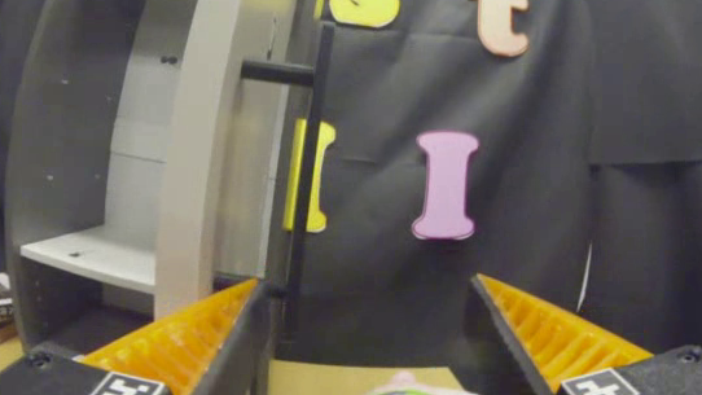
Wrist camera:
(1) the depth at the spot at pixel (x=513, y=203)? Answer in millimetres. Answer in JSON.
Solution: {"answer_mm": 1064}
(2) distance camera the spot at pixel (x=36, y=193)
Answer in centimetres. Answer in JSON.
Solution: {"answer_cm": 51.8}
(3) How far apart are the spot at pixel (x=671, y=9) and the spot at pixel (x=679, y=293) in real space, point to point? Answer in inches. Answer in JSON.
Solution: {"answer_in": 30.4}
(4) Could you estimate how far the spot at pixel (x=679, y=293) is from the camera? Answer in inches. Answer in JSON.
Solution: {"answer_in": 27.3}
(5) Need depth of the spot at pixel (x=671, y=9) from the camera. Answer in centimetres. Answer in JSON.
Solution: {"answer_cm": 70.6}
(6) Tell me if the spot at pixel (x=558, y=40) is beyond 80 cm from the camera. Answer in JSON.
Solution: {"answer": true}
